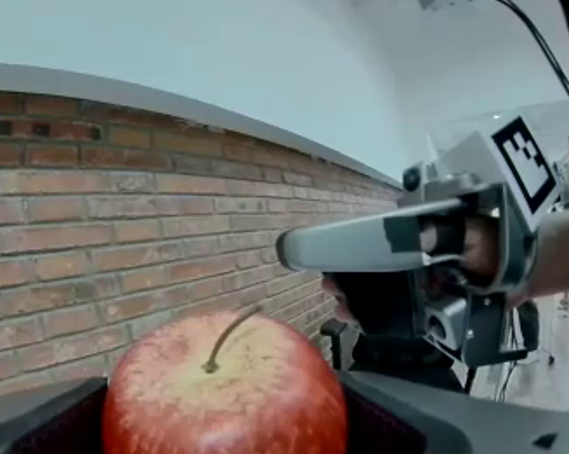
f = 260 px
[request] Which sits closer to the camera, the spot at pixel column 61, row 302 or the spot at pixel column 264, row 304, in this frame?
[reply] The spot at pixel column 61, row 302 is nearer.
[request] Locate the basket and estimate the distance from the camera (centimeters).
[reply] I don't see the basket anywhere in the frame.
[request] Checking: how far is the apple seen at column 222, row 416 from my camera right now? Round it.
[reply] Roughly 5 cm from the viewpoint.
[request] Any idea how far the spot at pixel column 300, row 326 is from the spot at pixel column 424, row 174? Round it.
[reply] They're about 96 cm apart.
